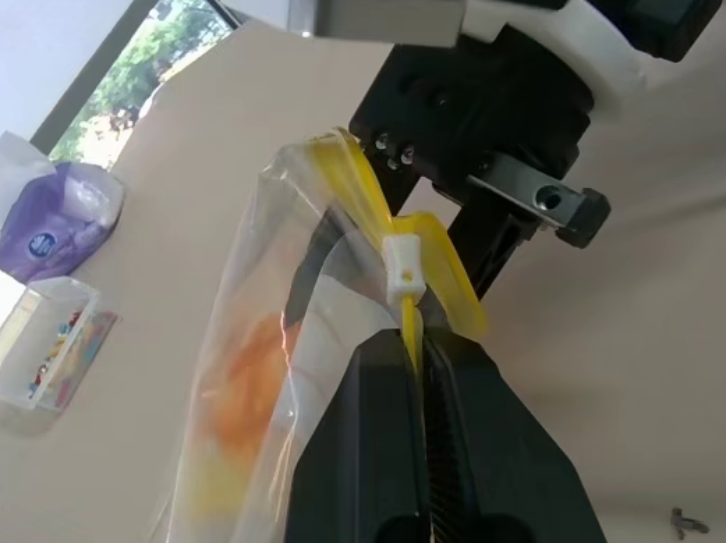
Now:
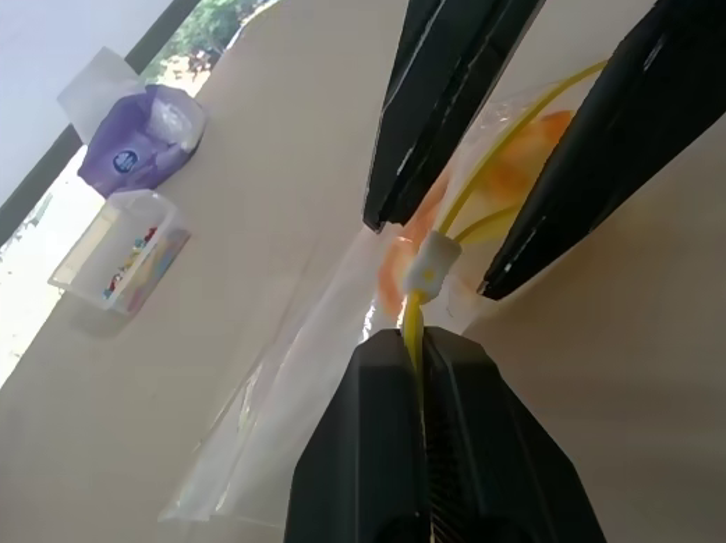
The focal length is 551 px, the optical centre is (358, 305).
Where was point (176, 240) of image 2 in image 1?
[102, 323]
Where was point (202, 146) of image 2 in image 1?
[123, 220]
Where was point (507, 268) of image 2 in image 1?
moved
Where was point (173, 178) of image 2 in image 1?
[94, 258]
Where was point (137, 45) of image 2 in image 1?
[44, 122]
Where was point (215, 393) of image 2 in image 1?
[153, 493]
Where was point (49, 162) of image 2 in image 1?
out of view
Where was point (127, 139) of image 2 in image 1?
[41, 222]
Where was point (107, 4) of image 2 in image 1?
[11, 81]
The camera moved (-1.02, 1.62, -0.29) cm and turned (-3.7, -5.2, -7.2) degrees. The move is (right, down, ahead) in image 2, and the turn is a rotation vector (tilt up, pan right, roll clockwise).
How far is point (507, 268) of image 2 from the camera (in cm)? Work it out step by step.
In image 1: it moved, so can't triangulate
Depth by eye ≈ 8.9 cm
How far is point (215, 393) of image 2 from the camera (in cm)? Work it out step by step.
In image 1: (153, 493)
Lens distortion: small
With the camera's turn undone = (153, 493) rotated by (3.7, 5.2, 7.2) degrees = (193, 427)
Parallax in y = 427 − 393 = 34 px
Pixels from centre = 427 − 305 = 122 px
Depth = (focal length × move down − pixels from centre × move ahead) / parallax = (551 × 1.62 − 122 × (-0.29)) / 34 = (892.62 − (-35.38)) / 34 = 928 / 34 = 27.3 cm
